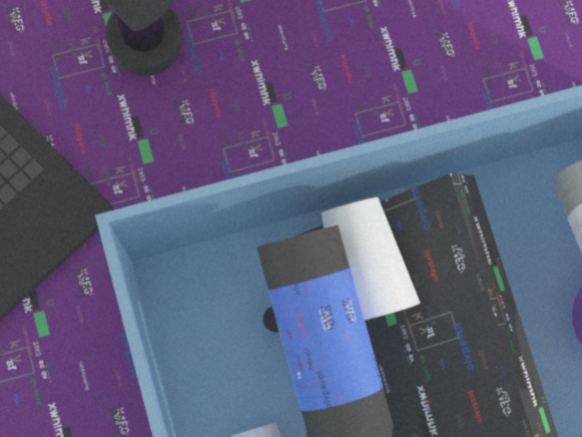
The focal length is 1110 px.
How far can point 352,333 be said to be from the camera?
0.964 meters

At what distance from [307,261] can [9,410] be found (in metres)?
0.396

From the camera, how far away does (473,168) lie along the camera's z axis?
4.011ft

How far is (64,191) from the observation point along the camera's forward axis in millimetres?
1189

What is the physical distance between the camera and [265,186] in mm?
1016

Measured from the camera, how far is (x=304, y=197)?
3.664 feet

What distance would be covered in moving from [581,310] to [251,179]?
405 mm

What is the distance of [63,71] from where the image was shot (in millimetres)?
1227

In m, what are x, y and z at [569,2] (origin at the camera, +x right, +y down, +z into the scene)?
(0.321, -0.249, 1.269)

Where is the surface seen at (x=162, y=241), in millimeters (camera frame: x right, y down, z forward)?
(-129, 23, 1127)

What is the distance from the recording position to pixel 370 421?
959 mm

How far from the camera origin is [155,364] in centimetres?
110.5

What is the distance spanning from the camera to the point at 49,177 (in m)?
1.191

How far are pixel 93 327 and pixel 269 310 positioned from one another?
0.187 metres

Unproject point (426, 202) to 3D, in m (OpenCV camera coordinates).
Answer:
(0.130, -0.015, 1.064)
